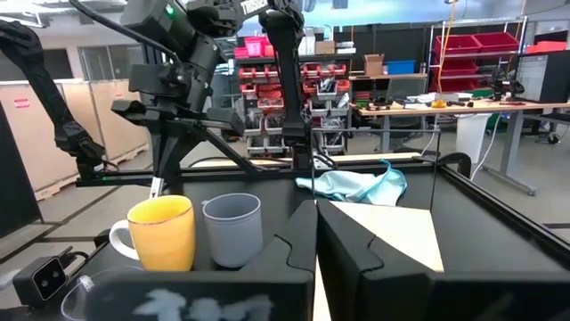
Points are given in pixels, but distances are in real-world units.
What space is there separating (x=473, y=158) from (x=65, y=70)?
5743 mm

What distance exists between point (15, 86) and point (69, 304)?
2.851 meters

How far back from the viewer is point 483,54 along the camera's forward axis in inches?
136.31

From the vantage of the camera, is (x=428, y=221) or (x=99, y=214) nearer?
(x=428, y=221)

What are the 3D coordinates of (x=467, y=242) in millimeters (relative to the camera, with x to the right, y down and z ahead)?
(287, 128, 457)

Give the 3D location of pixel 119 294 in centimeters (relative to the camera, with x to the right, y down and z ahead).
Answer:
(-2.1, 1.7, 3.6)

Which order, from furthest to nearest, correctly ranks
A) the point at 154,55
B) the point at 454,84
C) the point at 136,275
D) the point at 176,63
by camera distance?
the point at 454,84 > the point at 154,55 > the point at 176,63 > the point at 136,275

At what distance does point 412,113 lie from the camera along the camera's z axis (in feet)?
6.918

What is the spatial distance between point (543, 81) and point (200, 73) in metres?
2.533

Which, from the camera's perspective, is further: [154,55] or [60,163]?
[60,163]

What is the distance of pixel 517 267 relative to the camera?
15.50 inches

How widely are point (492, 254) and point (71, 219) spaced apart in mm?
2756

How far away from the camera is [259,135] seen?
7.490 feet

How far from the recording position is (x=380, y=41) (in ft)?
12.552

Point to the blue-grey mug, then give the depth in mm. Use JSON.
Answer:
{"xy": [233, 228], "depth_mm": 396}

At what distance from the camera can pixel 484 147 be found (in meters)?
3.116

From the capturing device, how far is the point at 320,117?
2.201 m

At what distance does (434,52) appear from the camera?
11.806ft
